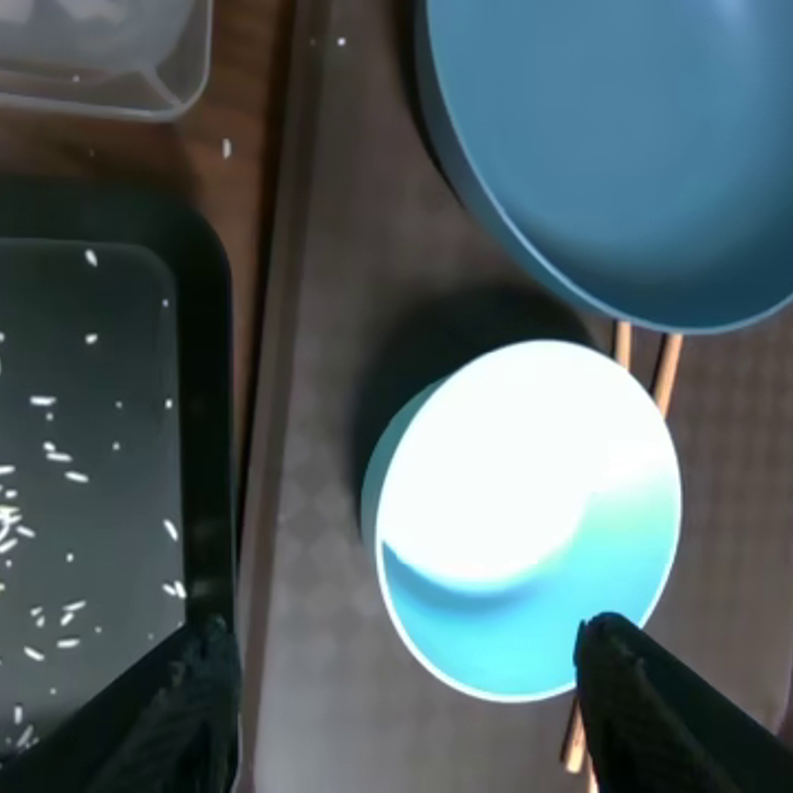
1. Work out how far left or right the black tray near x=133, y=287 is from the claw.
Left 85 mm
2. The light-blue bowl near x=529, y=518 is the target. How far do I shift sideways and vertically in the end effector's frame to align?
Right 51 mm / down 98 mm
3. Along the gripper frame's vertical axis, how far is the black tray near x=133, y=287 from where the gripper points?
Up 4 mm
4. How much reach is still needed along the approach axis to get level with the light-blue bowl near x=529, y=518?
Around 166 mm
